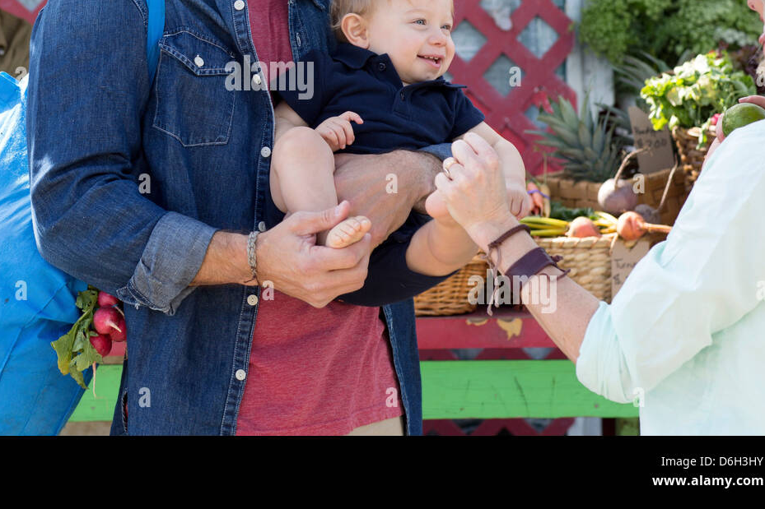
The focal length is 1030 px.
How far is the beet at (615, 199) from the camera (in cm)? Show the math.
Edges: (597, 197), (638, 197)
True size ~ 11.8 cm
Size in pixels = 638 - 597 = 41 px
Distance = focal length * true size / size in pixels = 1030 * 11.8 / 41 = 296.4 cm
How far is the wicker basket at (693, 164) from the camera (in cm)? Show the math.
Edges: (689, 128), (689, 192)
True size ~ 18.6 cm
Size in pixels = 192 - 128 = 64 px
Distance = focal length * true size / size in pixels = 1030 * 18.6 / 64 = 299.3 cm
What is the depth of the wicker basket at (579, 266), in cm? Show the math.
Edges: (534, 240), (613, 240)
True size ~ 21.1 cm
Size in pixels = 613 - 534 = 79 px
Distance = focal length * true size / size in pixels = 1030 * 21.1 / 79 = 275.1 cm
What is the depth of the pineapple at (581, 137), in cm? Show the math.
Edges: (528, 131), (622, 157)
True size ~ 32.0 cm
Size in pixels = sqrt((622 - 528)**2 + (157 - 131)**2) = 98 px
Distance = focal length * true size / size in pixels = 1030 * 32.0 / 98 = 336.3 cm
